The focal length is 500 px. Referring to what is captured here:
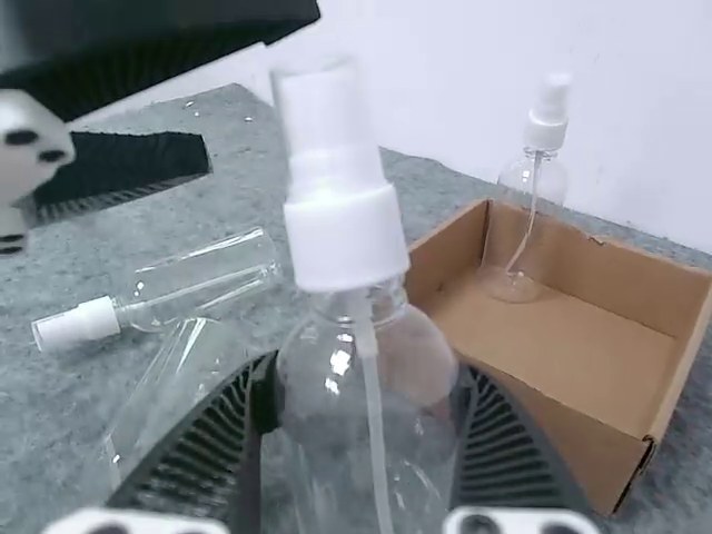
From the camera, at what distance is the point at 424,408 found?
0.111 metres

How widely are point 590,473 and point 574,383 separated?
0.080 meters

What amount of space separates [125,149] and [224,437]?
0.339ft

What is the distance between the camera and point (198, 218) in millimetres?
438

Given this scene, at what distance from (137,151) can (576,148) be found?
408mm

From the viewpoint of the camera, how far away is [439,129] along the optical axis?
1.776 feet

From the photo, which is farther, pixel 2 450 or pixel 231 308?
pixel 231 308

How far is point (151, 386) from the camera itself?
0.913ft

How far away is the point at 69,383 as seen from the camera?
0.917ft

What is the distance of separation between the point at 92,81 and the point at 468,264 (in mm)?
314

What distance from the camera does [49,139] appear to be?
100mm

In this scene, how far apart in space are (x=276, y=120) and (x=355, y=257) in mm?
605

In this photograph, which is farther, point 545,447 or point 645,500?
point 645,500

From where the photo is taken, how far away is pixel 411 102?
21.69 inches

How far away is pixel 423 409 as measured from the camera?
0.111 m

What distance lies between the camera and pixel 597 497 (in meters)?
0.221

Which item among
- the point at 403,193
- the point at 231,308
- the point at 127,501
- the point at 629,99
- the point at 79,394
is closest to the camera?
the point at 127,501

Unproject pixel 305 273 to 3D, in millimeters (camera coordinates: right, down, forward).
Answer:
(-12, 1, 99)

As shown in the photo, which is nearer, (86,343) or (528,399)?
(528,399)

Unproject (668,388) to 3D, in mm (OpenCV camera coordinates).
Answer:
(134, 54, 224)

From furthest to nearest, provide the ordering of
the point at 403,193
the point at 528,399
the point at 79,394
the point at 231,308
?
the point at 403,193, the point at 231,308, the point at 79,394, the point at 528,399

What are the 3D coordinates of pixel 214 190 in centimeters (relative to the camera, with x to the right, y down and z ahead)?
(-14.7, -7.4, 48.3)

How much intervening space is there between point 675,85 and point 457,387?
39.4 centimetres
